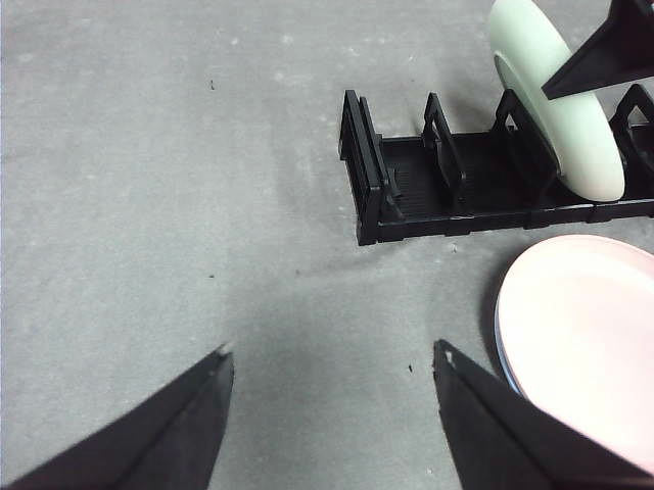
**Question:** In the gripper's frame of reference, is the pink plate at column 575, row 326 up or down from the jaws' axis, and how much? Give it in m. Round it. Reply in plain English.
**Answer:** For the arm to point straight at the pink plate at column 575, row 326, its up/down shift in the gripper's frame is 0.13 meters down.

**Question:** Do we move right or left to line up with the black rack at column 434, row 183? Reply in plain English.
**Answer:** The side of the gripper that the black rack at column 434, row 183 is on is the right.

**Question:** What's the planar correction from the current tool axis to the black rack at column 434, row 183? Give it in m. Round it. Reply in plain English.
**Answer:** Aligning the claw with the black rack at column 434, row 183 in the end effector's frame takes 0.10 meters right and 0.03 meters down.

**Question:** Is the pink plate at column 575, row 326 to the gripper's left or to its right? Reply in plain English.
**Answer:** To grasp the pink plate at column 575, row 326, the jaws have to slide right.

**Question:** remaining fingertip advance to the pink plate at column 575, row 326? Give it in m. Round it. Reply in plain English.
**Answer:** Along where the gripper points, the separation between its tips and the pink plate at column 575, row 326 is 0.24 meters.

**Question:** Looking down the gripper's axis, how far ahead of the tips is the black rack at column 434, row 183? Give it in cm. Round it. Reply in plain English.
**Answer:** Measured along the approach axis, the fingertips are short of the black rack at column 434, row 183 by 34 centimeters.

